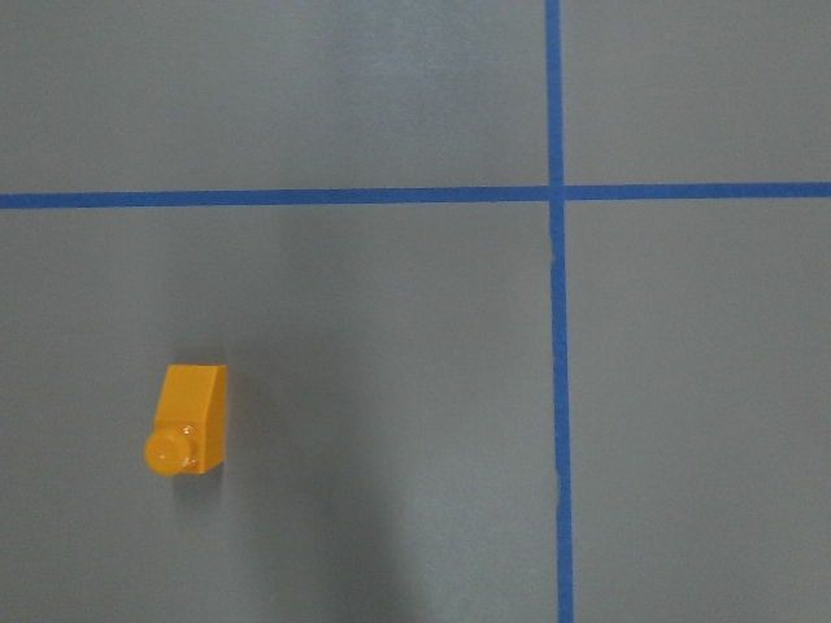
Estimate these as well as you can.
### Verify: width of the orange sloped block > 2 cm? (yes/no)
Yes

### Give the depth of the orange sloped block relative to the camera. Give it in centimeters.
34.1 cm

